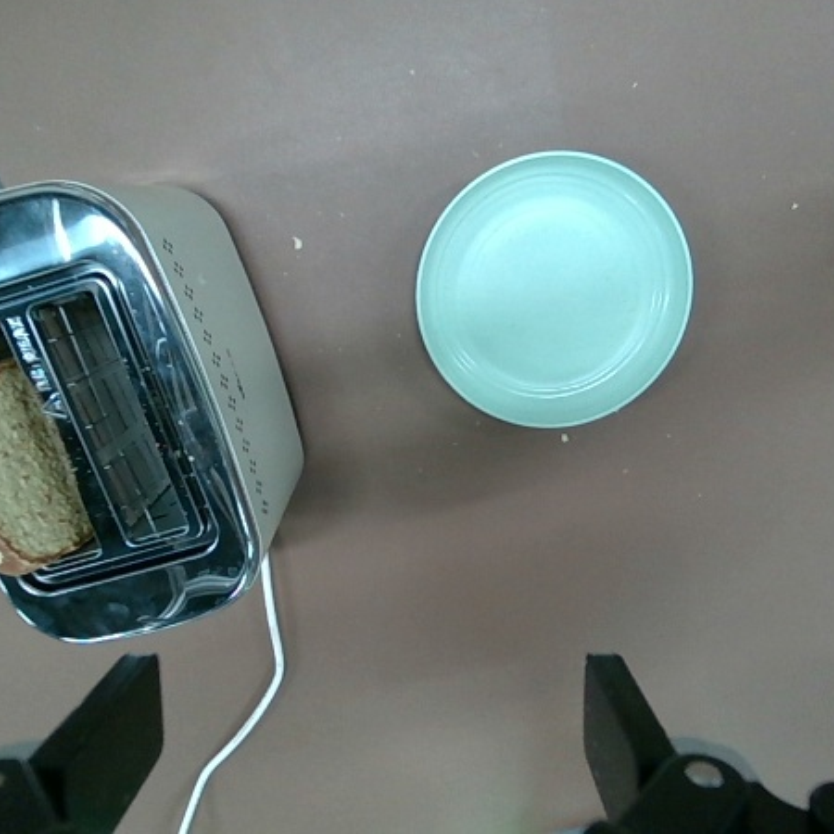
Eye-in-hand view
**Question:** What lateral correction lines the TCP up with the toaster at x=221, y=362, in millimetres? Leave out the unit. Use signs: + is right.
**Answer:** -104

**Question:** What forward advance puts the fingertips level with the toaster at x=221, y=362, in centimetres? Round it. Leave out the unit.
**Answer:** 25

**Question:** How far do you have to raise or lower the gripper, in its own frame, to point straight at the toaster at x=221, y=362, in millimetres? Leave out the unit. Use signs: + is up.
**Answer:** 60

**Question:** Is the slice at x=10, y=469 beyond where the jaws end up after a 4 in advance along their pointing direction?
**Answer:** yes

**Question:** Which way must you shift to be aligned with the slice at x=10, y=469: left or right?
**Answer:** left

